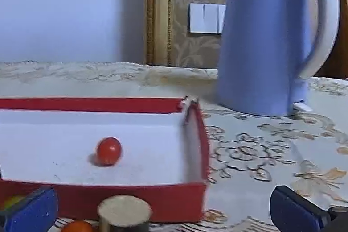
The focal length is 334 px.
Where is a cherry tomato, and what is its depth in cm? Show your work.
Position in the image: (109, 151)
Edges: (109, 137), (109, 166)
Size in the image = 166 − 137 = 29 px
Real size ≈ 2.8 cm
Distance from the camera = focal length × real size / size in the image = 334 × 2.8 / 29 = 32.2 cm
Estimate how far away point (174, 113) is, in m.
0.412
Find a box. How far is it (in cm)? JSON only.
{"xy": [79, 196], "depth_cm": 22.7}
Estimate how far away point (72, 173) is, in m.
0.307
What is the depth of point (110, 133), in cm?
39.0
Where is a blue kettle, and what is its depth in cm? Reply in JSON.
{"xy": [271, 35], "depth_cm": 43.9}
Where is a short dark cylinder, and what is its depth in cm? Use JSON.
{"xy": [124, 231], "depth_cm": 19.0}
